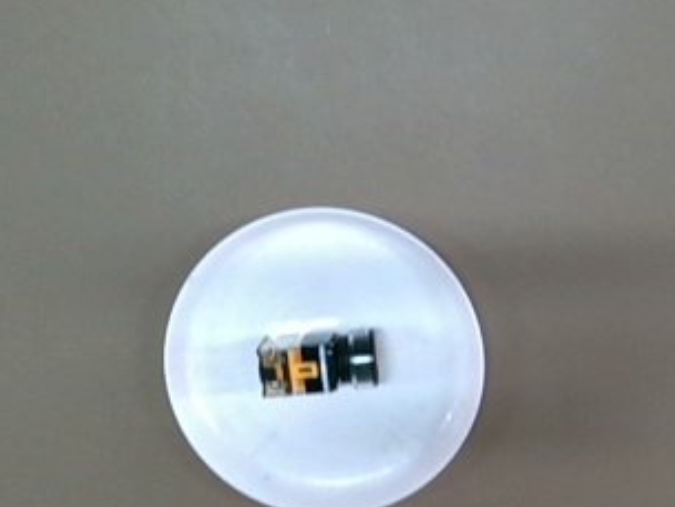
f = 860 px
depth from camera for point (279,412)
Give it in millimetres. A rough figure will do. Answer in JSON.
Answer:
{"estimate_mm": 514}
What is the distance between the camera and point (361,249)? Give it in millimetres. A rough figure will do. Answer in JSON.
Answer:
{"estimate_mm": 499}
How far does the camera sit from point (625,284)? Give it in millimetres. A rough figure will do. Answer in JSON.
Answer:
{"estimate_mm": 496}
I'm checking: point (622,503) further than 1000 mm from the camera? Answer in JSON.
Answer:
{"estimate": false}
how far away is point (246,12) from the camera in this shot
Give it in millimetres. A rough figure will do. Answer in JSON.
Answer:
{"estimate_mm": 501}
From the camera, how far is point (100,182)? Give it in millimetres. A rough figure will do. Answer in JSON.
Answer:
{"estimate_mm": 517}
